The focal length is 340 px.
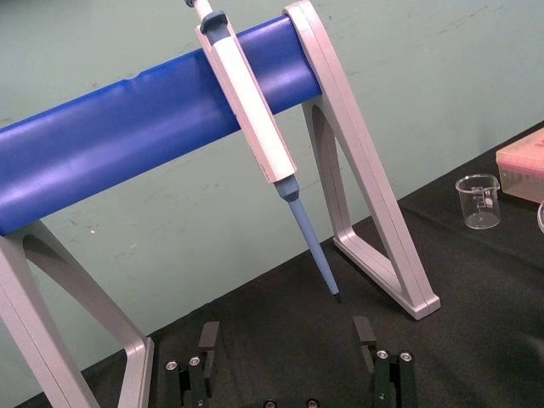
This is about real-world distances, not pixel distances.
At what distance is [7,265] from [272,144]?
0.21m

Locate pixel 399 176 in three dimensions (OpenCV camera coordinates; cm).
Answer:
(28.0, -6.3, 76.1)

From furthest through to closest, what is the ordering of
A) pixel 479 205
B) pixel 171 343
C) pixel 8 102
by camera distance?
pixel 8 102 > pixel 171 343 > pixel 479 205

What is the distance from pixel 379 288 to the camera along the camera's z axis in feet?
1.05

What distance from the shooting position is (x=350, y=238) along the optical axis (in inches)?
15.02

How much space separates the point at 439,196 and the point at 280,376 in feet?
0.91

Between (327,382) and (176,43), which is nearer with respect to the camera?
(327,382)

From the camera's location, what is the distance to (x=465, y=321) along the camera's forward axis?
252mm

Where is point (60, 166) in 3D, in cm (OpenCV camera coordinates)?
(-16.2, -2.9, 25.4)

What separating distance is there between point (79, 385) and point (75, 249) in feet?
1.44

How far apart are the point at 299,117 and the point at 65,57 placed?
41.4cm

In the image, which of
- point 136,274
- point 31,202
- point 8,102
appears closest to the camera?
point 31,202

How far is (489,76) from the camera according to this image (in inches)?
30.20

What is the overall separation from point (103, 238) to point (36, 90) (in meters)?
0.27

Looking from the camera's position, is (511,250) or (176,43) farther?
(176,43)

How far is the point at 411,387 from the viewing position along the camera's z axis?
4.74 inches

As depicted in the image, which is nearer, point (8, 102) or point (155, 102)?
point (155, 102)

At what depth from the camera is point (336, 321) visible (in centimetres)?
30.6

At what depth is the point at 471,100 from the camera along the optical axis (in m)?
0.78

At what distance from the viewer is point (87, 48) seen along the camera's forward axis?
552 millimetres

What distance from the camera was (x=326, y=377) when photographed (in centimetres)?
25.7

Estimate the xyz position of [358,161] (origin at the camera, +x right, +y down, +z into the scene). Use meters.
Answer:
(0.065, -0.034, 0.262)

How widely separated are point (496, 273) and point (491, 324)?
55mm
